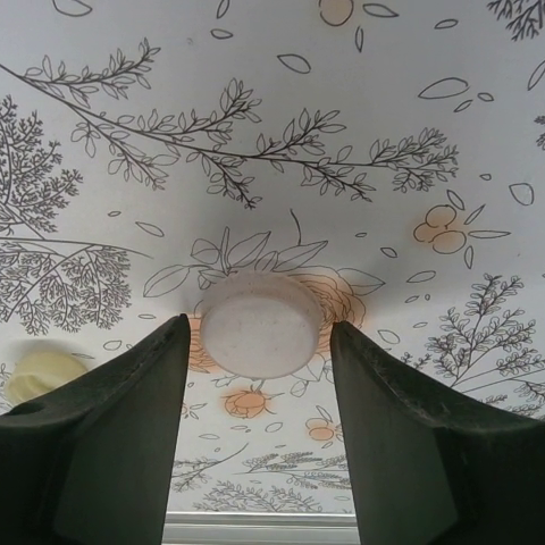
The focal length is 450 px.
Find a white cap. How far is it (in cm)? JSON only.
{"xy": [260, 318], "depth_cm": 13.7}
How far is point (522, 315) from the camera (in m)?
0.148
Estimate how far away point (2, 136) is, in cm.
11.9
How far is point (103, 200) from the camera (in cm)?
13.0
